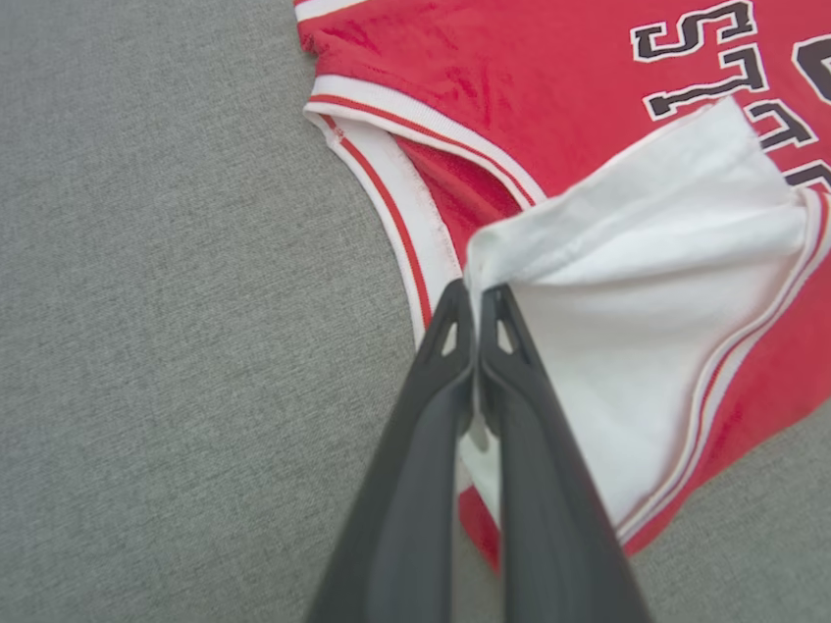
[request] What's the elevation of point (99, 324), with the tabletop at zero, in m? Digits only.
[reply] 0.000
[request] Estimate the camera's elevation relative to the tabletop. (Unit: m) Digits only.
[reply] 0.175
